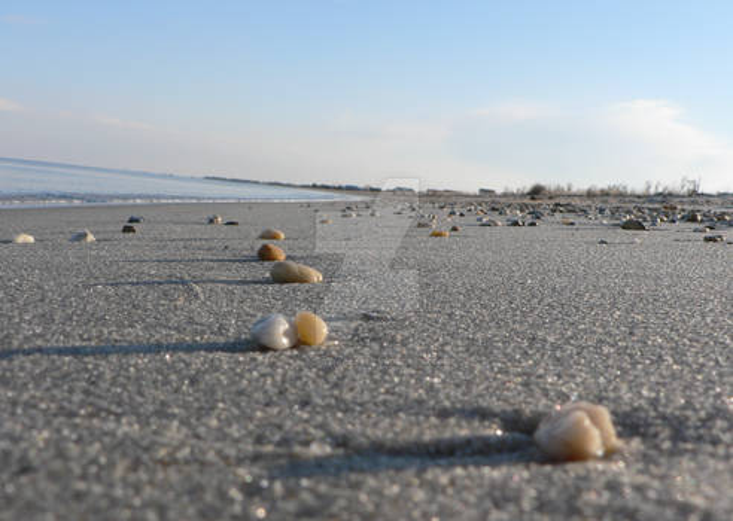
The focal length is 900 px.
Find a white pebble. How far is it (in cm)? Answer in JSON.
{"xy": [274, 332], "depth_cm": 36.9}
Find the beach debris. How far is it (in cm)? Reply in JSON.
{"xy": [577, 432], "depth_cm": 26.7}
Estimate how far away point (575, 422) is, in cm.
26.8
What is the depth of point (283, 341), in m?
0.370
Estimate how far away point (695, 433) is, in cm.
28.4
